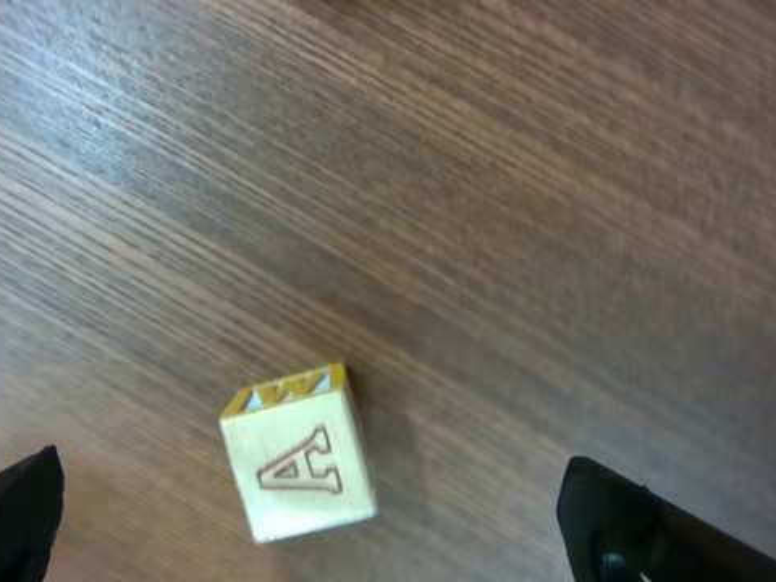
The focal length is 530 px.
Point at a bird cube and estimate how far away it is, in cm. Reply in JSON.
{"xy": [291, 435], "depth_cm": 12.3}
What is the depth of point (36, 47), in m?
0.144
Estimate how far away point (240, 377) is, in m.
0.146
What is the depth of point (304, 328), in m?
0.144
